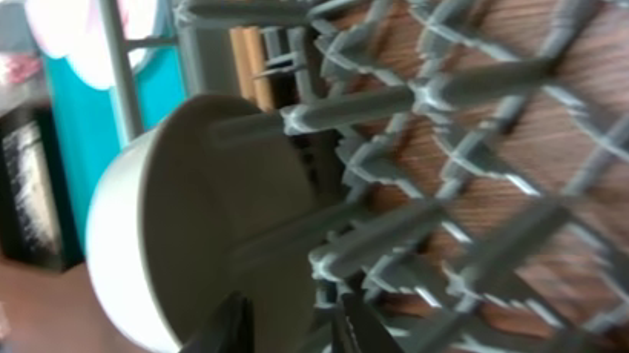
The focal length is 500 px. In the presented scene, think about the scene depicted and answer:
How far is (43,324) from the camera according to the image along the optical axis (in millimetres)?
743

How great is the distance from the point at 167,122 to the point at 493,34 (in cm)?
13.3

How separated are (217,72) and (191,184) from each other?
0.10 meters

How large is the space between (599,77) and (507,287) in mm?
93

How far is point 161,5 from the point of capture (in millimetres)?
335

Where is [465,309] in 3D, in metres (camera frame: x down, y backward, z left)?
(0.060, -0.238, -0.069)

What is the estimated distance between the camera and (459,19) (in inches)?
7.83

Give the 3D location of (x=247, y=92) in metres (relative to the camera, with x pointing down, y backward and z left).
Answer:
(-0.047, -0.273, 0.037)

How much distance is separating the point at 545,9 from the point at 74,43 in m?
0.34

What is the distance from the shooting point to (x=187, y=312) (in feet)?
0.56

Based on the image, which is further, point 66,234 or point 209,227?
point 66,234

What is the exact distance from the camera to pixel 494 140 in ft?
0.69

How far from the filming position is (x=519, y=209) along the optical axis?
0.712ft

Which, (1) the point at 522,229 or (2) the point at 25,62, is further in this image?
(2) the point at 25,62

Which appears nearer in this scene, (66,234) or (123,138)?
(123,138)

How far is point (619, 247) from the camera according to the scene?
192mm

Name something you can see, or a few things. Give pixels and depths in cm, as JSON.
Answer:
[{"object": "white bowl", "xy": [187, 230], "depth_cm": 18.4}]

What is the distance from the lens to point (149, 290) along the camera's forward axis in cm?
16.2
